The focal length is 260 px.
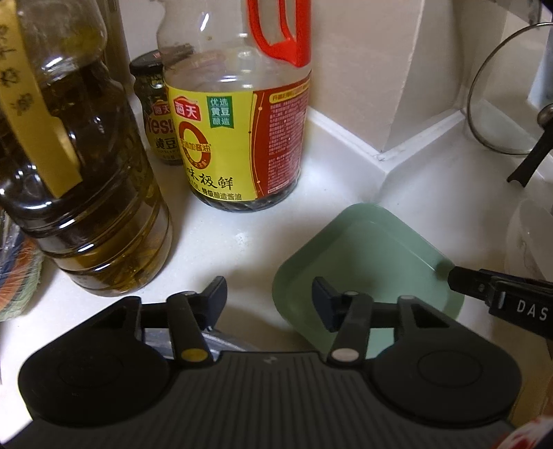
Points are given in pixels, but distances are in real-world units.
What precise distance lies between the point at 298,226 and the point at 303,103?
0.344ft

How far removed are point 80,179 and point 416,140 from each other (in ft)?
0.92

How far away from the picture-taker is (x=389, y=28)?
0.430ft

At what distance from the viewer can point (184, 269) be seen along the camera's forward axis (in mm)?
199

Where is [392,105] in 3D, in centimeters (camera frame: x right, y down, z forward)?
(9.5, -8.7, 17.0)

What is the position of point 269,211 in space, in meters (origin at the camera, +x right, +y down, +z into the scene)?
(0.000, -0.006, 0.237)

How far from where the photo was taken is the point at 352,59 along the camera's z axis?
175 mm

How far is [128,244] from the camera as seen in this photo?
154mm

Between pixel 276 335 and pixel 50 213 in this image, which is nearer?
pixel 50 213

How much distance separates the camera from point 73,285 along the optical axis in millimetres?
180

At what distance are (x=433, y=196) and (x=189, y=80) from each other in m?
0.27

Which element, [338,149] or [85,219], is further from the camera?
[338,149]

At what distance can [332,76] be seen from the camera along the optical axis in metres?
0.20

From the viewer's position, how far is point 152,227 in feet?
0.57

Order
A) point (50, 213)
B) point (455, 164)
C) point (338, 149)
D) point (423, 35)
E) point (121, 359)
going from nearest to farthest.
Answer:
point (121, 359) < point (50, 213) < point (423, 35) < point (338, 149) < point (455, 164)

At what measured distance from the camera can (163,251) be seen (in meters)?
0.19

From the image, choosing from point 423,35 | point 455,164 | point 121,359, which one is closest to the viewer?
point 121,359

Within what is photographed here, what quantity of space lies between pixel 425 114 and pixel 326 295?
217 mm

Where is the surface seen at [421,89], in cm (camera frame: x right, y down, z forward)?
(12.9, -11.0, 17.1)

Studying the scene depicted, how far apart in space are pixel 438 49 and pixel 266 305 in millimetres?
253

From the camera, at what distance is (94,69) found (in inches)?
3.74

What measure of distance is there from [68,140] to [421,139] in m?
0.29

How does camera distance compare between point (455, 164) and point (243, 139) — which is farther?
point (455, 164)
